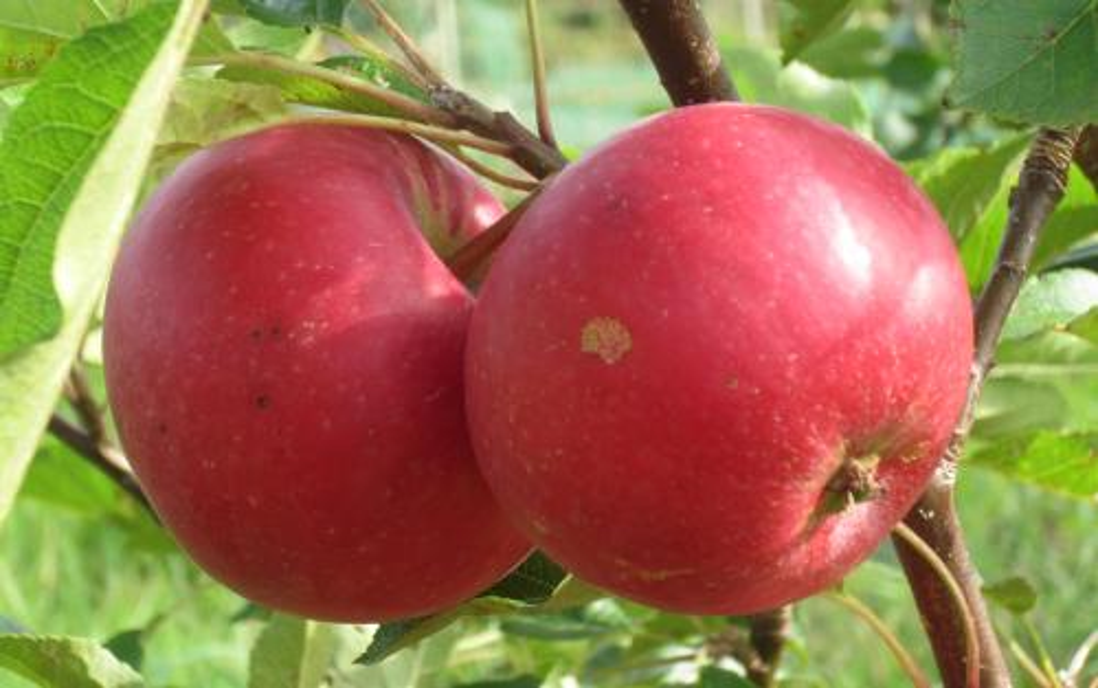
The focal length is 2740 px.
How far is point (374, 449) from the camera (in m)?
0.411
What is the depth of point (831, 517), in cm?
40.7
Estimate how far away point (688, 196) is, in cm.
39.6
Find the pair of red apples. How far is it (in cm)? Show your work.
Position in the image: (554, 387)
Endpoints: (113, 381), (969, 348)
Size in the image = √((969 - 113)² + (381 - 348)²) = 857 px
Real size ≈ 12.7 cm
Depth = focal length · real size / size in the image = 2740 · 12.7 / 857 = 40.6 cm
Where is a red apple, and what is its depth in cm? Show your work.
Position in the image: (721, 359)
Endpoints: (545, 548), (892, 165)
Size in the image = √((892 - 545)² + (548 - 165)²) = 517 px
Real size ≈ 7.4 cm
Depth = focal length · real size / size in the image = 2740 · 7.4 / 517 = 39.2 cm
